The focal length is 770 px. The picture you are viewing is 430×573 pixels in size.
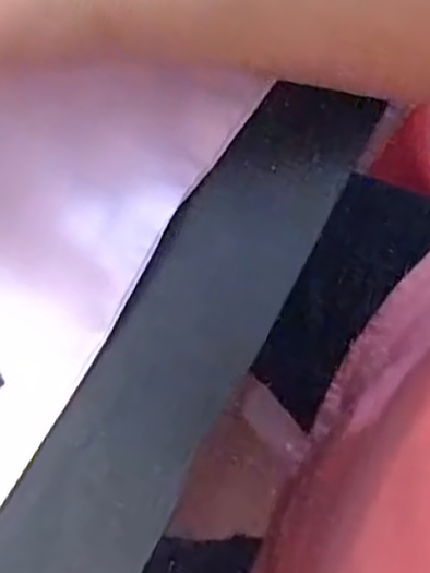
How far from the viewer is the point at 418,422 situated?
329 mm

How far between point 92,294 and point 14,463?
0.06 metres

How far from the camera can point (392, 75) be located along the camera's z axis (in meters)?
0.29

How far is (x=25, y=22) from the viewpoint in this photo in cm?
23.7

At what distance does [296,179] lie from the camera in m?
0.32

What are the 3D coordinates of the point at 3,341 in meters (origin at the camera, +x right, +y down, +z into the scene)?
(-0.076, 0.018, 0.284)

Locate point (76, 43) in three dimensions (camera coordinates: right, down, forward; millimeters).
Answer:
(-47, -82, 252)

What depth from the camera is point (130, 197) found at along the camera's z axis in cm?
29.0

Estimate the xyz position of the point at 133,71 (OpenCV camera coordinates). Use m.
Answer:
(-0.029, -0.078, 0.271)

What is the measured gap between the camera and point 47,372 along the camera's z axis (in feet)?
0.91

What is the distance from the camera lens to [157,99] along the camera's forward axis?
11.13 inches

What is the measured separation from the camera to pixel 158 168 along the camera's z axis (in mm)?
294

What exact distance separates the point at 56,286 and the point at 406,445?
0.15m

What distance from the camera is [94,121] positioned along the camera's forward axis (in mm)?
283
